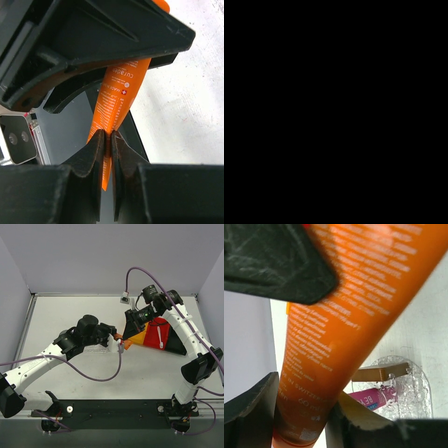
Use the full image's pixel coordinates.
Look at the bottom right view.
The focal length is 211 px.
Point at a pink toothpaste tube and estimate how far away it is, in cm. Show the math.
Location: (372, 397)
Edges: (371, 388), (376, 409)
Span in the image = √((376 - 371)² + (409 - 388)²) = 22 px
True span ≈ 3.0 cm
Depth = focal length · true span / span in the image = 211 · 3.0 / 22 = 28.8 cm
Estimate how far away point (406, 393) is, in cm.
34.0
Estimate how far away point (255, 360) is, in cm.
66.4
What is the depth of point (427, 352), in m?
0.31
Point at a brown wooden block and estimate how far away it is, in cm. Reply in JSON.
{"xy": [383, 372], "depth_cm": 28.6}
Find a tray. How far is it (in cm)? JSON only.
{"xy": [412, 389], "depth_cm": 33.2}
